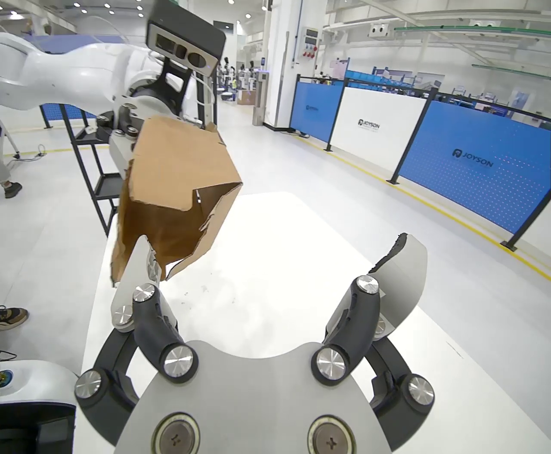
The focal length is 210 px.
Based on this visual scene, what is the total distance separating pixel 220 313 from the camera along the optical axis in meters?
0.374

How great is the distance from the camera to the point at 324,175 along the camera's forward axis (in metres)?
2.764

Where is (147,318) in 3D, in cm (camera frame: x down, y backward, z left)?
(3.3, -7.6, 4.1)

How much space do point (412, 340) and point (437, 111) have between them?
118.66 inches

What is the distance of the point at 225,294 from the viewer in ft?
1.332

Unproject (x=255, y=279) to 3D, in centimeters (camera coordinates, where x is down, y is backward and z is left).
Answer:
(11.2, -44.2, 1.0)

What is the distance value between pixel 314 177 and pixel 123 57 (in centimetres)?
259.0

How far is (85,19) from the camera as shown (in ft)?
11.802

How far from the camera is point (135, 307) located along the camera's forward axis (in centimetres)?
8.1

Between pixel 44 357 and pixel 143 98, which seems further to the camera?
pixel 44 357

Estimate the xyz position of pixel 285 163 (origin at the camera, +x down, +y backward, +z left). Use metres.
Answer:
(-0.911, -2.980, -0.361)

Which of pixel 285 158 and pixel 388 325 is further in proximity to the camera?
pixel 285 158

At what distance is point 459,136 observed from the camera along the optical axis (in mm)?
2063

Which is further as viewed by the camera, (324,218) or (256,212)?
(324,218)

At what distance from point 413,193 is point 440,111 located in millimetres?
995

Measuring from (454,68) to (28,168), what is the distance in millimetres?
6369

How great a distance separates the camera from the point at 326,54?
4.793m

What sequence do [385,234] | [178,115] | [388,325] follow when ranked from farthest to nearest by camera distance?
[385,234]
[178,115]
[388,325]

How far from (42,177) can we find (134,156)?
2.953 metres

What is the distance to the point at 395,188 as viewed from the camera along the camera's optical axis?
2614 mm

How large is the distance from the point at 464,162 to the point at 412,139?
26.61 inches

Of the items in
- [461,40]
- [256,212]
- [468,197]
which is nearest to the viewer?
[256,212]

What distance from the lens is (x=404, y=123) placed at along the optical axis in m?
2.569
